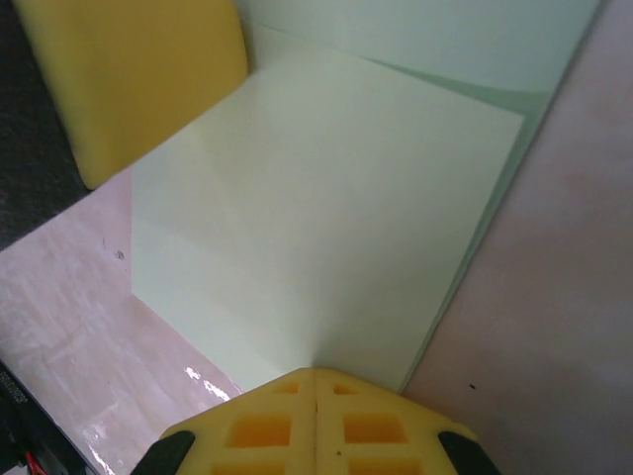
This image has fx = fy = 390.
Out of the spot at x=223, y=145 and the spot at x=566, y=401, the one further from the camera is the spot at x=223, y=145.
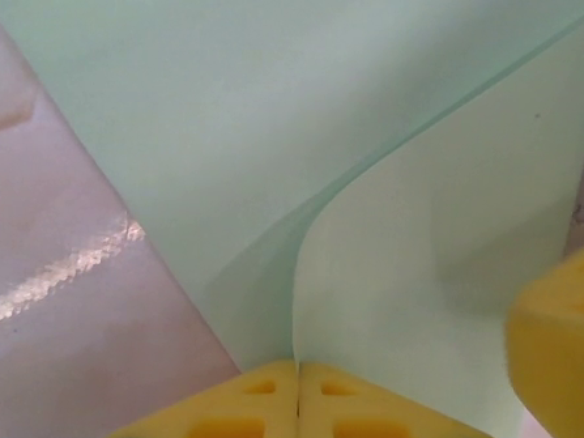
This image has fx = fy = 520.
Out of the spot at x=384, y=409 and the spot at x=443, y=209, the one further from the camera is the spot at x=443, y=209.
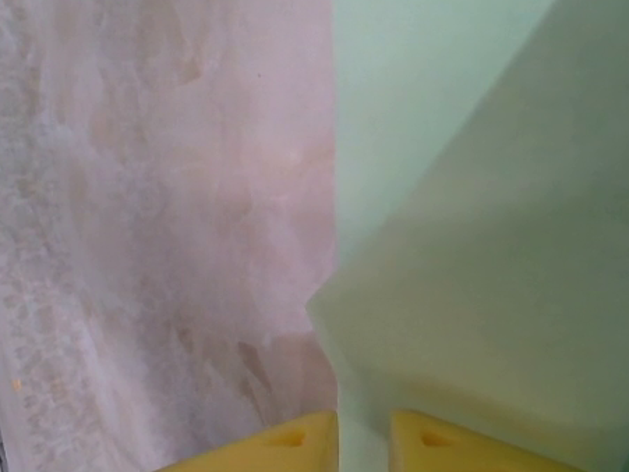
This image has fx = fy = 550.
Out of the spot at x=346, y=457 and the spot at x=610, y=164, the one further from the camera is the spot at x=346, y=457.
